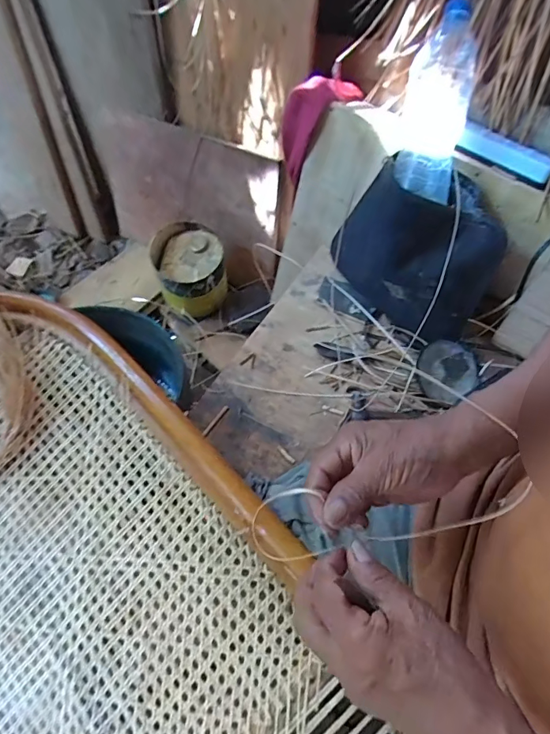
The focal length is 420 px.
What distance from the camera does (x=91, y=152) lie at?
3.969ft

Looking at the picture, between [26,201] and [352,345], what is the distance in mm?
1325

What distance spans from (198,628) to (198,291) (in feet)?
2.280

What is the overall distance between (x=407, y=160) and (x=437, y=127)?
144 millimetres

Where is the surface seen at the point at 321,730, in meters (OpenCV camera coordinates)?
(0.041, 0.318, 0.370)

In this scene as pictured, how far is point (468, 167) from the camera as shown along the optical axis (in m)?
0.568

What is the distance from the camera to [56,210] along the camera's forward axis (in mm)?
1328

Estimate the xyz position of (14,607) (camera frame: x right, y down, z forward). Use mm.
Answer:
(-287, 265, 473)

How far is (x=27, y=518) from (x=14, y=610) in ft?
0.317

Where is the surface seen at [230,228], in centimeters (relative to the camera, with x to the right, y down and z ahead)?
(-10.8, -33.7, 103.6)

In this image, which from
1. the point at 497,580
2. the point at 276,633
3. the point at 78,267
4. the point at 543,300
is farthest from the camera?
the point at 78,267

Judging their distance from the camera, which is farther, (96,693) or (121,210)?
(121,210)

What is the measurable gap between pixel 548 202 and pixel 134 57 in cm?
87.3

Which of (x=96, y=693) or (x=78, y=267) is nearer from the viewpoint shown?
(x=96, y=693)

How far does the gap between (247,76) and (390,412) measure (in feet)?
2.250

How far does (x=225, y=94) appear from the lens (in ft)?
2.810

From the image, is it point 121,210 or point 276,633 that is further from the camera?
point 121,210

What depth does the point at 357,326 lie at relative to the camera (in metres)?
0.639

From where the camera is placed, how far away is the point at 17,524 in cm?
49.5

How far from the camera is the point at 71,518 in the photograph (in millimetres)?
482

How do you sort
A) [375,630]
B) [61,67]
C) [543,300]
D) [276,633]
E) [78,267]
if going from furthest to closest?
[78,267] > [61,67] > [543,300] > [276,633] > [375,630]

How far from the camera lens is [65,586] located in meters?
0.464

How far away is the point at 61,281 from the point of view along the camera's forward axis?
1301 mm
